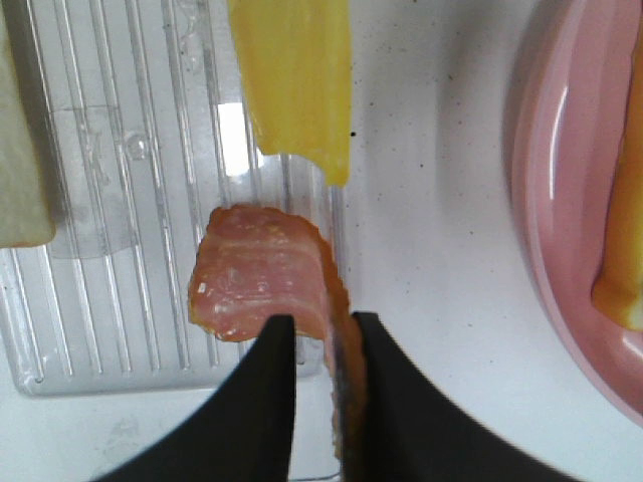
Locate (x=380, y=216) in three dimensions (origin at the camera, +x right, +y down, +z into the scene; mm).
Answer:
(22, -1, 177)

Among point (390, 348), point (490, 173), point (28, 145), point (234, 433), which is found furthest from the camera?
point (490, 173)

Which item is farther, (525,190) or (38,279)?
(38,279)

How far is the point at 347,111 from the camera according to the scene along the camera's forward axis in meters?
0.165

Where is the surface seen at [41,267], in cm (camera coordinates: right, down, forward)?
(-9.8, 1.7, 17.7)

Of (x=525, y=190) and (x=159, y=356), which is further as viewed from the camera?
(x=159, y=356)

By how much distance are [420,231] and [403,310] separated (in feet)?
0.103

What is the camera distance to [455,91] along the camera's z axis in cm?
16.7

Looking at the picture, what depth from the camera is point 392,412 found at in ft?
0.250

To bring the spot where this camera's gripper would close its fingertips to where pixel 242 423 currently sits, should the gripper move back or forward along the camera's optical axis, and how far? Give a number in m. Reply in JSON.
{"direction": "back", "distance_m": 0.048}

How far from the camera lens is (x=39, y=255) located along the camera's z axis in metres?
0.176

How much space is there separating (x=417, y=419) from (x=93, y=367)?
0.153 meters

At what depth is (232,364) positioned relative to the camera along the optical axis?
0.189m

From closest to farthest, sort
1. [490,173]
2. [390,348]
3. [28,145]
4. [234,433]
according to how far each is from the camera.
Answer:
[234,433] → [390,348] → [28,145] → [490,173]

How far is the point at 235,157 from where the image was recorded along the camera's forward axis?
0.555ft

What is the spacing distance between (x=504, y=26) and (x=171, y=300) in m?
0.148

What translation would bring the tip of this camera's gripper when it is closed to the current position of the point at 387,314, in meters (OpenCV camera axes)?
(0.026, 0.004, 0.066)

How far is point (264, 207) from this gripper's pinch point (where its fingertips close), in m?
0.065

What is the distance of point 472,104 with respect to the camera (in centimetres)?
16.8

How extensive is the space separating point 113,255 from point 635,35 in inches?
7.41

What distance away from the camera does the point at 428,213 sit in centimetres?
17.7

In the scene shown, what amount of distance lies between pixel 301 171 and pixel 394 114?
3.7 cm

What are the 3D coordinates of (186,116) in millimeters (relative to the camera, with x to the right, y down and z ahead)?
(-44, -34, 166)

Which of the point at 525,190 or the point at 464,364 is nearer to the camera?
the point at 525,190

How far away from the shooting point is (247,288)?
17.0 centimetres

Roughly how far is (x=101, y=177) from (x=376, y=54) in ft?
0.331

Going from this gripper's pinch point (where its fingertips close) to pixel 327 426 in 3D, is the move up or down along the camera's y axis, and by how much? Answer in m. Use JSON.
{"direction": "down", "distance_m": 0.051}
